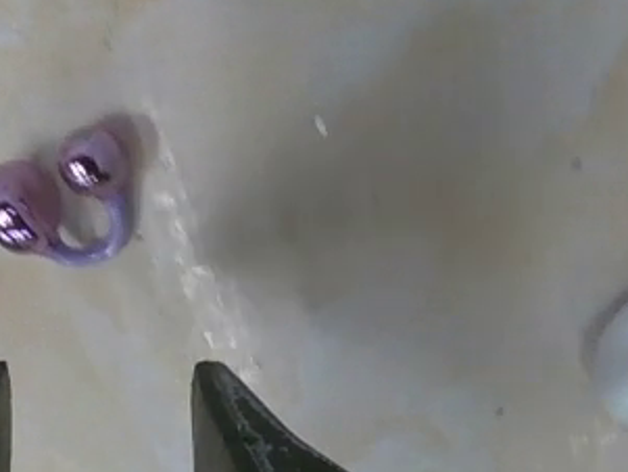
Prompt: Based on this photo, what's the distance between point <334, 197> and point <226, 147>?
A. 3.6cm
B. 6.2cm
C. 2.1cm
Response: C.

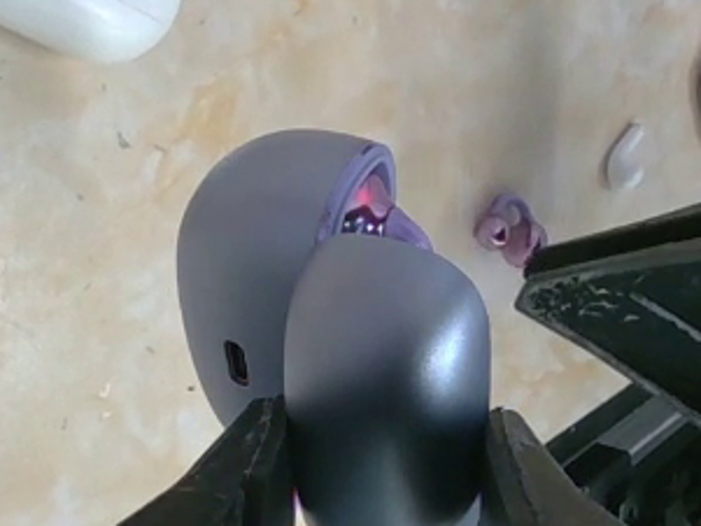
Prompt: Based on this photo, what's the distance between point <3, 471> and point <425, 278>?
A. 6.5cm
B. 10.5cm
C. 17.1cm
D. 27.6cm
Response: C.

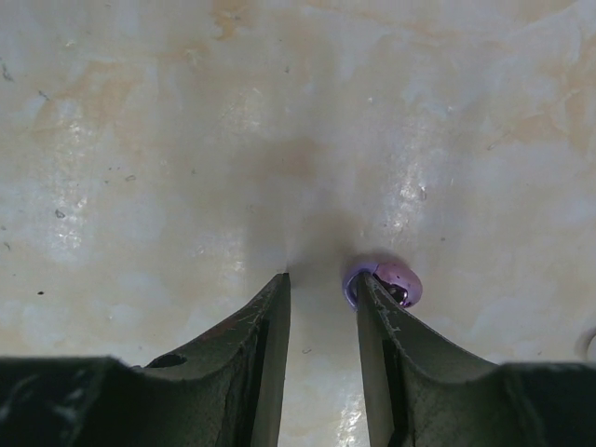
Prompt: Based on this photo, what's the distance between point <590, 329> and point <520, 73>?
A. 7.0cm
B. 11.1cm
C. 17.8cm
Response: B.

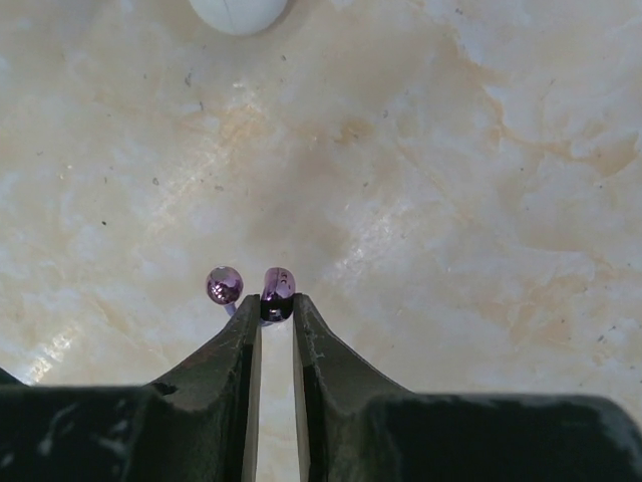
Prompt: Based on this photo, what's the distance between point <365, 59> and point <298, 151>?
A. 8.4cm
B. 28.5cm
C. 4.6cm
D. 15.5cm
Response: C.

